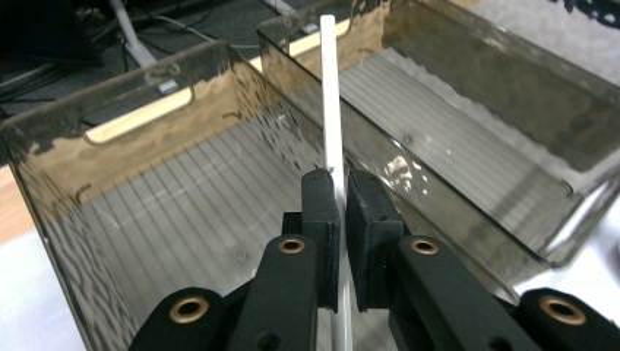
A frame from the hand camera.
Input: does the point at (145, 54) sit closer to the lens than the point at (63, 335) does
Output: no
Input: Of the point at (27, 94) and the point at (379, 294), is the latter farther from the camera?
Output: no
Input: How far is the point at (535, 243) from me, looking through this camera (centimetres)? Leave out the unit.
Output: 23.4
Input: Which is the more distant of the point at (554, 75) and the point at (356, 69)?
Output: point at (356, 69)
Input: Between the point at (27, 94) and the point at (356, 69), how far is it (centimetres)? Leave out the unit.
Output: 148.7
